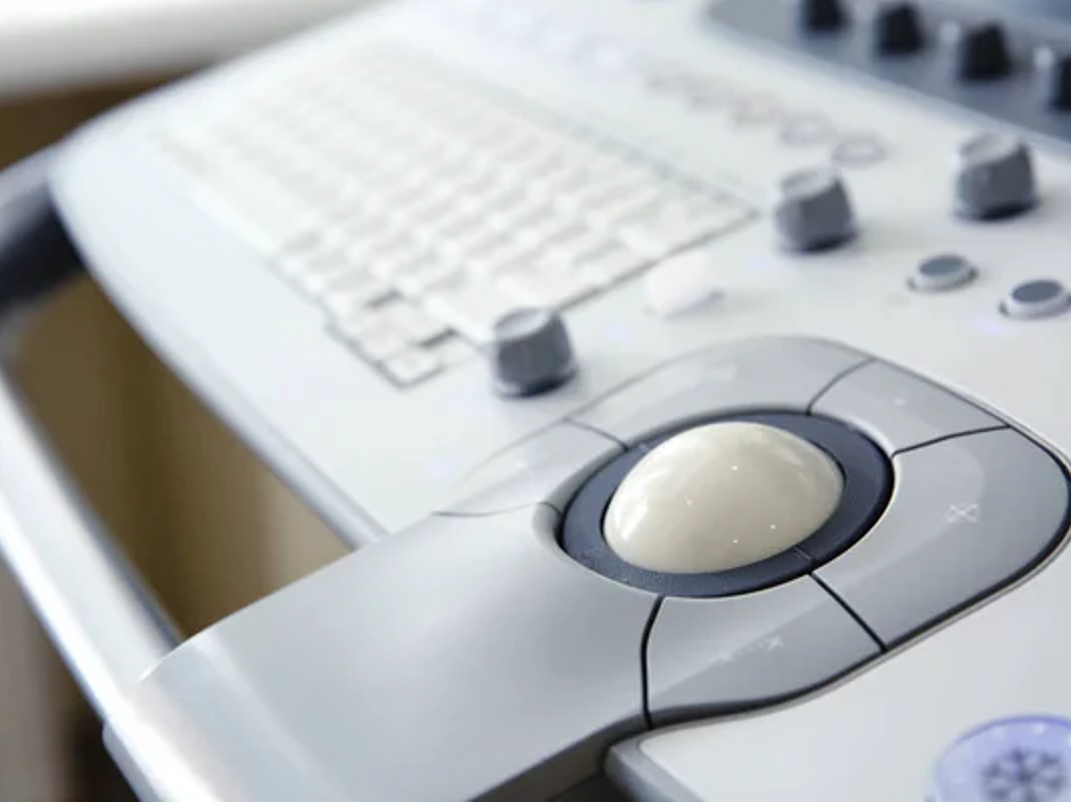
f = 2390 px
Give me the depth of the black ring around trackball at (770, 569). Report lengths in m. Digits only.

0.544

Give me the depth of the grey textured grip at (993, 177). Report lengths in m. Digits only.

0.673

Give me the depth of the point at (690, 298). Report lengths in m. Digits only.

0.680

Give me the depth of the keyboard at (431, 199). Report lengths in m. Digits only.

0.774

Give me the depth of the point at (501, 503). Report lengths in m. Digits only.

0.591

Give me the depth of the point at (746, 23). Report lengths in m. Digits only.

0.873

